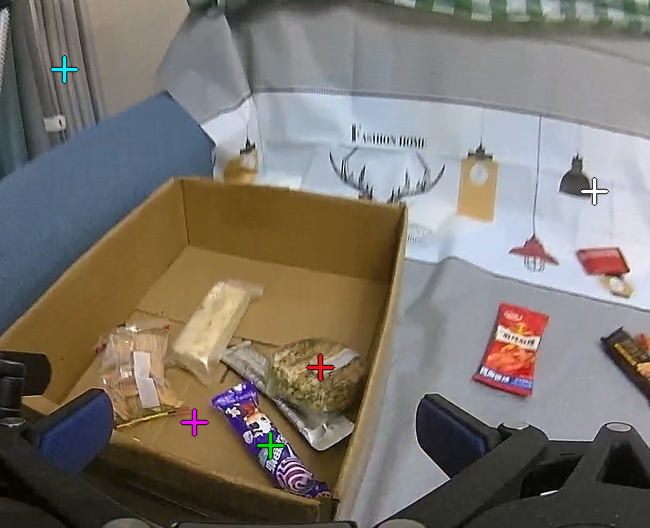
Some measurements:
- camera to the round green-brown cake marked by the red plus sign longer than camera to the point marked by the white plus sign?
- No.
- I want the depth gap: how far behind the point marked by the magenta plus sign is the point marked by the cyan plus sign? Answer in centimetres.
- 52.7 centimetres.
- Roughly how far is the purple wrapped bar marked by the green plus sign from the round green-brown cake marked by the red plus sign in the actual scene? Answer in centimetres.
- 8.2 centimetres.
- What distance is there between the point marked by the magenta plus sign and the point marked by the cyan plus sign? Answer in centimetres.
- 93.1 centimetres.
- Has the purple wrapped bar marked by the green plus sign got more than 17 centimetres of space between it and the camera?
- Yes.
